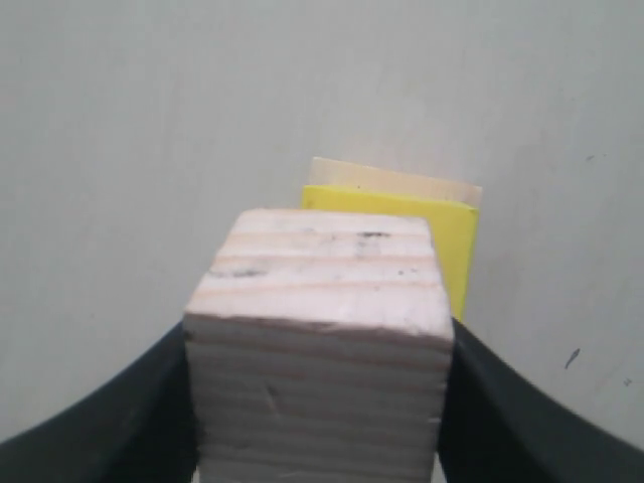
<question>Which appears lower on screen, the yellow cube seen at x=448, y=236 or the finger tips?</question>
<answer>The finger tips are lower in the photo.</answer>
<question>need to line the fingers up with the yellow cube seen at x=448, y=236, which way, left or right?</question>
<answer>Hmm, right.</answer>
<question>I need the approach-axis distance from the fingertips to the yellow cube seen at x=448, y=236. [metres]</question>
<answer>The yellow cube seen at x=448, y=236 is 0.052 metres ahead.</answer>
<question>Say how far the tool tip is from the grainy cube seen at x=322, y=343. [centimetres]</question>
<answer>Something like 3.9 centimetres.</answer>
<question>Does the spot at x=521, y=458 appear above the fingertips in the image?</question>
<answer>No.</answer>
